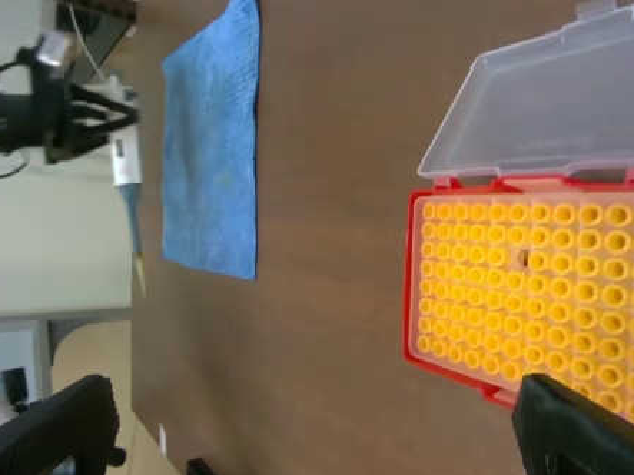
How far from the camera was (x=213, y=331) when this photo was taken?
577 millimetres

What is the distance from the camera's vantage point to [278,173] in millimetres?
448

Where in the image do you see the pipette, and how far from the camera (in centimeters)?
(125, 170), 55.5 centimeters

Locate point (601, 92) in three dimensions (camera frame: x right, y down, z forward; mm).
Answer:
(124, -63, 203)

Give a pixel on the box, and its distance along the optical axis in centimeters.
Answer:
(574,314), 16.5 centimeters

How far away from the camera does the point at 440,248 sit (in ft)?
0.706

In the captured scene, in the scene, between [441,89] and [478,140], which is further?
[441,89]

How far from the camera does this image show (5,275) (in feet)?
5.130

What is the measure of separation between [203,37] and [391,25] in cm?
34.4

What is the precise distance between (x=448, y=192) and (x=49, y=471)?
0.180 meters

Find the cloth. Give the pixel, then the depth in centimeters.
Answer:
[216, 135], 55.8 centimeters

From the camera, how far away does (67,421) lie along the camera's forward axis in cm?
8.1

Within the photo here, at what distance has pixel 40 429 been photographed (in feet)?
0.241

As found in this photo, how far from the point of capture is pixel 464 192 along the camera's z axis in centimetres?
20.4

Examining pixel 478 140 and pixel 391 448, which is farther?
pixel 391 448

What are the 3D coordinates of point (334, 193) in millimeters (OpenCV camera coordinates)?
(14, -35, 376)

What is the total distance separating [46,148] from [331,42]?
335 millimetres

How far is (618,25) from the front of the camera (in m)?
0.203

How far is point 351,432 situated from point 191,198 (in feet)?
1.296

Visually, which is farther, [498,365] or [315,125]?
[315,125]
